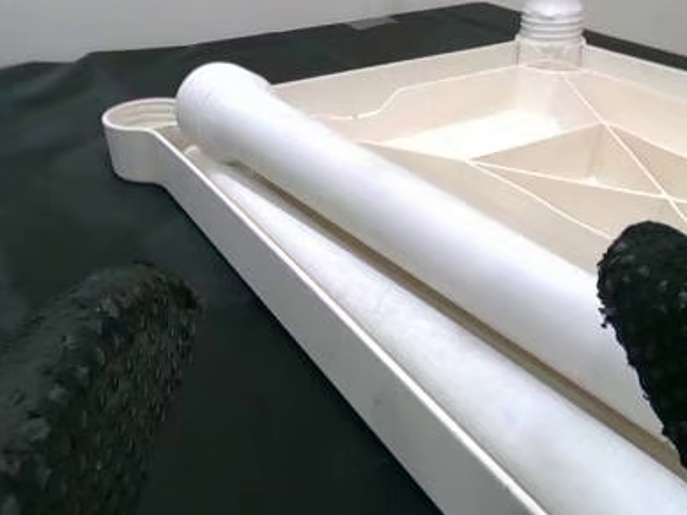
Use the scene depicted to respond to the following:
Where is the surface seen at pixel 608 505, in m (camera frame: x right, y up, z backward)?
(0.060, -0.057, -0.166)

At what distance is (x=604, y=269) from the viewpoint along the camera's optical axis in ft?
0.333

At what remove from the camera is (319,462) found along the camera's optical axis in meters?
0.228

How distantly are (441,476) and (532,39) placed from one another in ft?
1.339

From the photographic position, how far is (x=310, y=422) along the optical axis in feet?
0.794

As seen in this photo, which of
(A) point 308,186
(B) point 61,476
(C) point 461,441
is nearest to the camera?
(B) point 61,476

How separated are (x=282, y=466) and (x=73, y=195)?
0.215m

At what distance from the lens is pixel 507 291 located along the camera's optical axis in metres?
0.207

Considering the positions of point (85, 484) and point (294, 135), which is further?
point (294, 135)

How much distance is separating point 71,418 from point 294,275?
7.23 inches

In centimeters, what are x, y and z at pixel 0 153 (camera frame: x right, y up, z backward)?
(-20.0, 6.1, -42.2)

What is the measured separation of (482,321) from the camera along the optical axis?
222 mm

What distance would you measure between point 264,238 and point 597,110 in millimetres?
300

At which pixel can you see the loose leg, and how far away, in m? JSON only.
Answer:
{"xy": [386, 223], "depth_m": 0.247}

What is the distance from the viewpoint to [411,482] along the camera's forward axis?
8.73 inches

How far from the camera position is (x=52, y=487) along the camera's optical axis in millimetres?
63

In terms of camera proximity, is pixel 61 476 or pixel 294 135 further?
pixel 294 135

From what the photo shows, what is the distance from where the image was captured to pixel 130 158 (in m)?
0.380
